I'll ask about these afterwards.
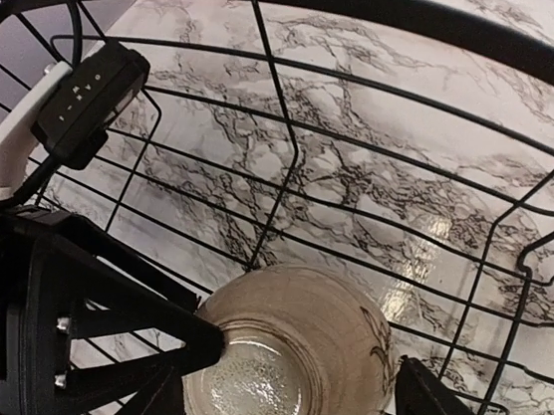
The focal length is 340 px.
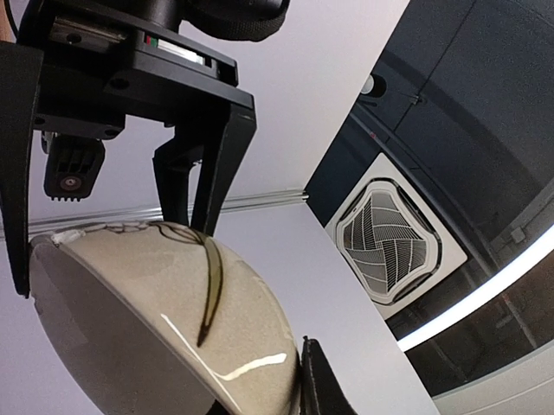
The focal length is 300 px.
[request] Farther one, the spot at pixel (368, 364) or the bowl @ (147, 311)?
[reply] spot at pixel (368, 364)
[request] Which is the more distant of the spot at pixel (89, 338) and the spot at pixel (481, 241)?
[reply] spot at pixel (481, 241)
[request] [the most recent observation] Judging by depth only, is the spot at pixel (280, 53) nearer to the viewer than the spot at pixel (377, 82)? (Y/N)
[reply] Y
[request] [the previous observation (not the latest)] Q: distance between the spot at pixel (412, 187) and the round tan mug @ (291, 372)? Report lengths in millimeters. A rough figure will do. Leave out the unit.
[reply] 156
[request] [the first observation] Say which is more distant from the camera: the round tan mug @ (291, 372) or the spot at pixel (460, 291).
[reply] spot at pixel (460, 291)
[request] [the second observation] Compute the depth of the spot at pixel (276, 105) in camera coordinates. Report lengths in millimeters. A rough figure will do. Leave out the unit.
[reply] 648
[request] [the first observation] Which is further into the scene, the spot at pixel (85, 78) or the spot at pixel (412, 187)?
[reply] spot at pixel (412, 187)
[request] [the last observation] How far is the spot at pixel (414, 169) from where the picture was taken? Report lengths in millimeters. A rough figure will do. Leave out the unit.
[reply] 2012
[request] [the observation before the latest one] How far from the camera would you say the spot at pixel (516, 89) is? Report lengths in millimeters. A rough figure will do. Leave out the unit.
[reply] 225
